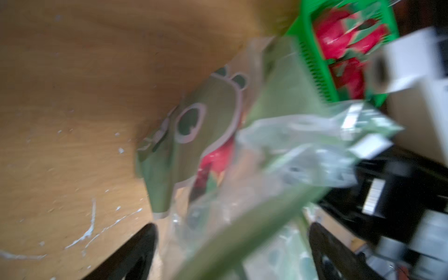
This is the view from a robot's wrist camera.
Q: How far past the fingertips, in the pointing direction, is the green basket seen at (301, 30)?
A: Approx. 26.0cm.
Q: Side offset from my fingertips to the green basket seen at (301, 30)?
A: 12.4cm right.
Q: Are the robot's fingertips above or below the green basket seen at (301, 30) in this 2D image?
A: Below.
